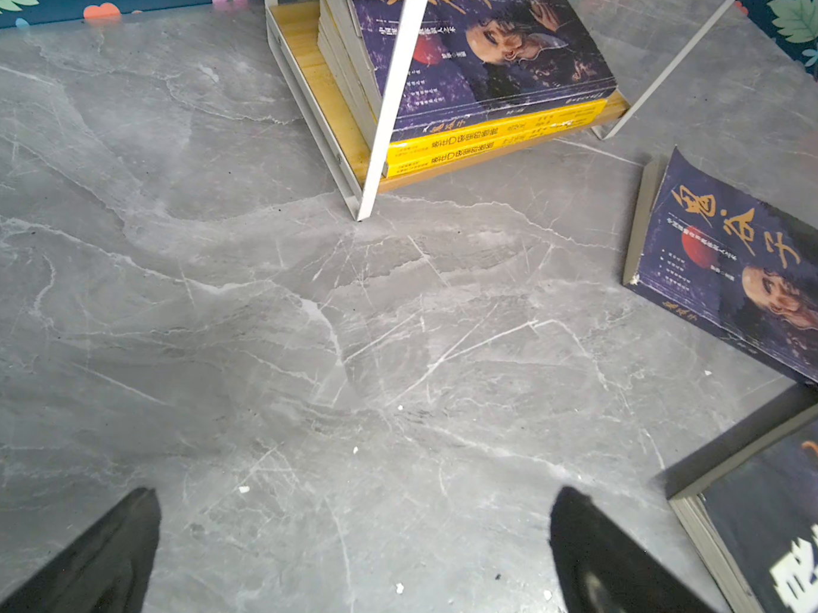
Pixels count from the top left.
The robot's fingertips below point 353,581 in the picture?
No.
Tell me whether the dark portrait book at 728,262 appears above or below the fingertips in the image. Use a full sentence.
In the image, the dark portrait book at 728,262 is above the fingertips.
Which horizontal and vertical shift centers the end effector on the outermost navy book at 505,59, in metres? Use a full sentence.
The end effector points straight at the outermost navy book at 505,59 after shifting 0.120 m to the right and 0.095 m up.
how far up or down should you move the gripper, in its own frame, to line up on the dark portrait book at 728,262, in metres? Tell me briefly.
The gripper should go 0.055 m down.
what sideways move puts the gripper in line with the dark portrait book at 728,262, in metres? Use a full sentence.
Laterally, the dark portrait book at 728,262 lies away from the gripper tips by 0.335 m to the right.
